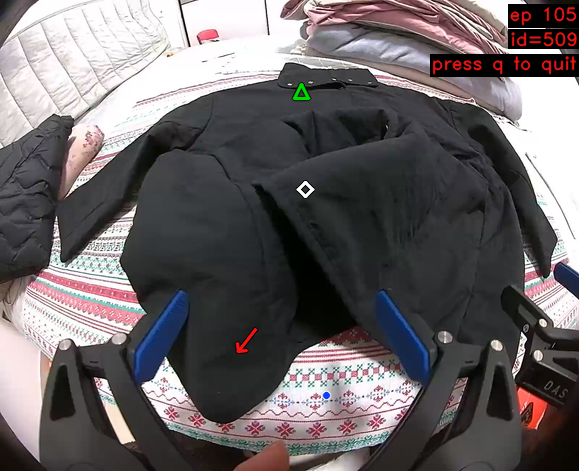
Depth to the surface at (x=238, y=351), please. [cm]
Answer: It's 12.0 cm away.
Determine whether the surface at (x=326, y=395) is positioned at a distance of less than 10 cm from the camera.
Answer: Nope
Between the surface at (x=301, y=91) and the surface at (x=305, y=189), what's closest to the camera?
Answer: It looks like the surface at (x=305, y=189) is nearer.
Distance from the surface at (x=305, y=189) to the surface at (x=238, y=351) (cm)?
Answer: Looks like 10.6 cm.
